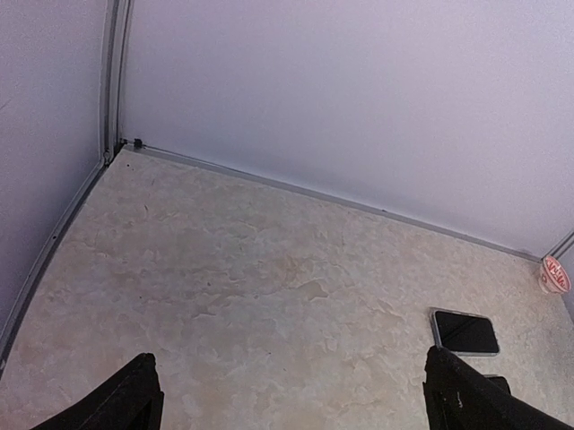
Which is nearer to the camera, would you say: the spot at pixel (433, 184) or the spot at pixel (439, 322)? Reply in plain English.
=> Weighing the spot at pixel (433, 184) against the spot at pixel (439, 322) for camera distance, the nearer is the spot at pixel (439, 322).
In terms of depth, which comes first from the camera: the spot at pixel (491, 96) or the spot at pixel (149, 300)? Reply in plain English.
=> Checking the spot at pixel (491, 96) against the spot at pixel (149, 300), the one with less depth is the spot at pixel (149, 300).
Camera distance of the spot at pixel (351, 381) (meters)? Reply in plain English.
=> The spot at pixel (351, 381) has a depth from the camera of 0.329 metres.
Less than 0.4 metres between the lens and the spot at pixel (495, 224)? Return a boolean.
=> False
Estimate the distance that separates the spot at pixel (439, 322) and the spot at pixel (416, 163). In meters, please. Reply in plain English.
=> In the real scene, the spot at pixel (439, 322) and the spot at pixel (416, 163) are separated by 0.284 metres, point to point.
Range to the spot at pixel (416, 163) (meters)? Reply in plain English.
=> Measured from the camera, the spot at pixel (416, 163) is 0.542 metres away.
